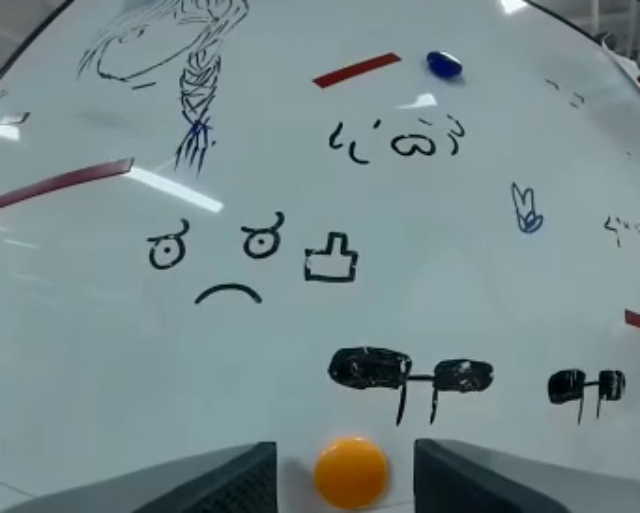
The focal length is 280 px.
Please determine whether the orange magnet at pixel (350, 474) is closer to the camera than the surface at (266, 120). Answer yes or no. Yes.
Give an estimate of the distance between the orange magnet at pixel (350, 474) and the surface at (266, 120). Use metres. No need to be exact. Around 0.19 m, point to point.
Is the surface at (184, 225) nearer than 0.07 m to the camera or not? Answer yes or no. No.
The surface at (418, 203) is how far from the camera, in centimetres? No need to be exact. The surface at (418, 203) sits about 15 cm away.
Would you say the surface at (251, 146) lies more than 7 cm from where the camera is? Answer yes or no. Yes.
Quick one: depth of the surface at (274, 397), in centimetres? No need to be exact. About 11 cm from the camera.
